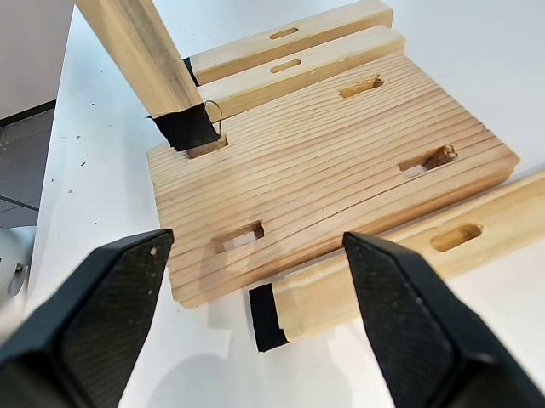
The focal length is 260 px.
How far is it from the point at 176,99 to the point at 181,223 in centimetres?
8.3

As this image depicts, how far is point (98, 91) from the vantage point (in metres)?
0.30

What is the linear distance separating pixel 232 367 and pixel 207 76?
0.838ft

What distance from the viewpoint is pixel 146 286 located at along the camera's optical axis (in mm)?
82

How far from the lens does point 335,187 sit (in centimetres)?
17.3

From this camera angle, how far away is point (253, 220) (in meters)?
0.17

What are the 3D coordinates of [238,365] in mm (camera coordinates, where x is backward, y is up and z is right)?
(-158, -89, -19)

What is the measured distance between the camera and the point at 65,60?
1.116 ft

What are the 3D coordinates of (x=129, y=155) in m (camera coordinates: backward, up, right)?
(-0.247, 0.061, -0.132)

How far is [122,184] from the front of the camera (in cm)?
23.4

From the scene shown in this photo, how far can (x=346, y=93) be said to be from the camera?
0.708 ft

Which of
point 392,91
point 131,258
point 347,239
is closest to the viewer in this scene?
point 131,258

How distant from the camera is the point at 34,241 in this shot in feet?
0.73

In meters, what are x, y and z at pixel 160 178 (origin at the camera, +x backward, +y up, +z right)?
(-0.201, 0.032, -0.084)

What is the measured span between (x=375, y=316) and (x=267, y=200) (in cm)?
11.3

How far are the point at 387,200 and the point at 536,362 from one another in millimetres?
116

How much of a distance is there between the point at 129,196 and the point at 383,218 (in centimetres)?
20.4

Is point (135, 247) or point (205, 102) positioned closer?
point (135, 247)

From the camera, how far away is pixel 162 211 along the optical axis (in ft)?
0.61

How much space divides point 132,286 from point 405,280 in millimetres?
73

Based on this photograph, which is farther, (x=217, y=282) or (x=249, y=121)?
(x=249, y=121)

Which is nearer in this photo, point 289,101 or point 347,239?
point 347,239

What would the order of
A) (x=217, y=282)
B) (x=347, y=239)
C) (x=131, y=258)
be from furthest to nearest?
(x=217, y=282) → (x=347, y=239) → (x=131, y=258)
